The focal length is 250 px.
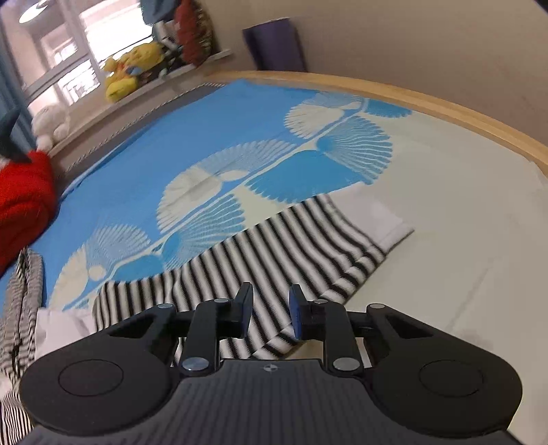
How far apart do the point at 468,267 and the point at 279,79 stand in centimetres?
72.6

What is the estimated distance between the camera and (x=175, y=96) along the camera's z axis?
108.9cm

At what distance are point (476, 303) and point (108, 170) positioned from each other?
0.963m

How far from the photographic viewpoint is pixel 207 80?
1.109 meters

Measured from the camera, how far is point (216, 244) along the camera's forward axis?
1.076 feet

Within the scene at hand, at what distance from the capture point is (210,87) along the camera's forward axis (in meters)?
1.024

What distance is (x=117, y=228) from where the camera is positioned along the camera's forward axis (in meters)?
0.460

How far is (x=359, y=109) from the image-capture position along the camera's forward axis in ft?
1.580

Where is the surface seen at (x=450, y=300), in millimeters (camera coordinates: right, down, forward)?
(175, 69, 202)

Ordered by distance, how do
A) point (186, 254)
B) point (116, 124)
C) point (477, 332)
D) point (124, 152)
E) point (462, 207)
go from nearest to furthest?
point (477, 332) → point (462, 207) → point (186, 254) → point (124, 152) → point (116, 124)

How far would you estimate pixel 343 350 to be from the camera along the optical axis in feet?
0.208

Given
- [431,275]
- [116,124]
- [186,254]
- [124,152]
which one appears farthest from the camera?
[116,124]

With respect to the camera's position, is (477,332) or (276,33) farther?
(276,33)

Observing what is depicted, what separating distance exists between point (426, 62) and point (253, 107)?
2.007 feet

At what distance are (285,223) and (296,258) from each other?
0.057 metres

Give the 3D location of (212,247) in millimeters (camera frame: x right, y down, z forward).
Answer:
(-79, 23, 325)

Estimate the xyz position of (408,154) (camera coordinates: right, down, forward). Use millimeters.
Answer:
(213, -119, 353)

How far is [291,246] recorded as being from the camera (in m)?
0.306

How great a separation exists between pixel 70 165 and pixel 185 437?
135.2cm

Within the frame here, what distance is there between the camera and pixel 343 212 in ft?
1.049

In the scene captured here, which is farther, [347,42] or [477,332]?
[347,42]

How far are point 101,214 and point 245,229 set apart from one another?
1.406ft

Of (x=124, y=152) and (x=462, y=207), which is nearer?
(x=462, y=207)
